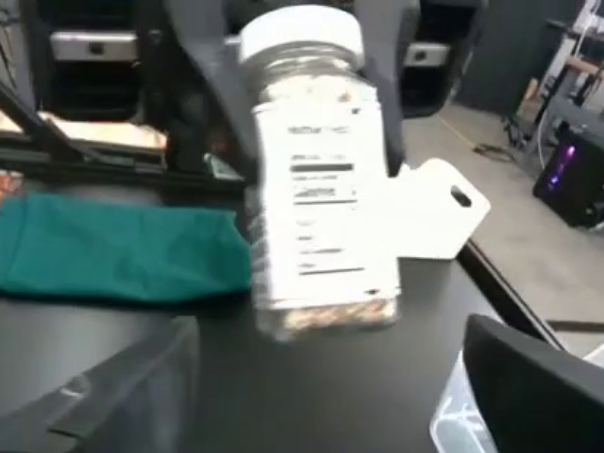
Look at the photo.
Identify whether the cloth at <73, 247> is left or right of the gripper in the image.
Easy: left.
From fingertips to the white-lidded jar at <326, 272>, what's the distance?
About 3.8cm from the white-lidded jar at <326, 272>.
Tell me how the hand must move, in its own frame, to be at the white lid at <323, 24>.
It needs 0.2cm to the left, 7.4cm up and 7.6cm forward.
Would moving the gripper 50cm in its pointing direction leave it still before the cloth at <73, 247>?
No
